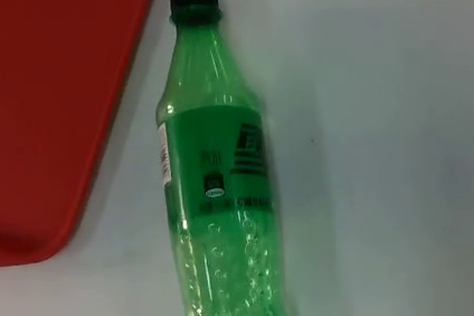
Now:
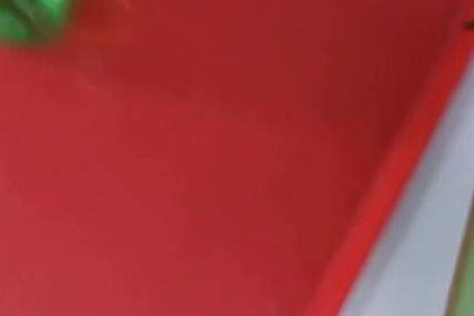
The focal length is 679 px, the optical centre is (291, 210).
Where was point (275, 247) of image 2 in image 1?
[95, 45]
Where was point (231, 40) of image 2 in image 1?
out of view
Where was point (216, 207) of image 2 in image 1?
[59, 33]
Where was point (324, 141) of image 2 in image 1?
out of view
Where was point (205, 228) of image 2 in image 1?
[55, 46]
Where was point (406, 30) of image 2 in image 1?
out of view
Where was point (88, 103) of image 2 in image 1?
out of view
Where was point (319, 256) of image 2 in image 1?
[119, 43]
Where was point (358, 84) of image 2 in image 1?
out of view
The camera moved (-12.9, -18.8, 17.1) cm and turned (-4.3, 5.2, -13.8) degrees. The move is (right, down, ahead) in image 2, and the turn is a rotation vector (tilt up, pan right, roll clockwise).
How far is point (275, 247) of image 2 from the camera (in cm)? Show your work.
Same point in image 1: (95, 45)
Lens distortion: small
Corrected for the turn = (95, 45) rotated by (4.3, -5.2, 13.8) degrees = (76, -68)
Shift in y = -68 - 247 = -315 px
Pixels from centre = -68 - 210 = -278 px
Depth = (focal length * move down - pixels from centre * move ahead) / shift = (679 * (-18.8) - (-278) * 17.1) / (-315) = (-12765.2 - (-4753.8)) / (-315) = -8011.4 / (-315) = 25.4 cm
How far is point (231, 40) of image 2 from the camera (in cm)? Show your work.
Same point in image 1: out of view, so can't triangulate
Estimated depth ≈ 26.2 cm
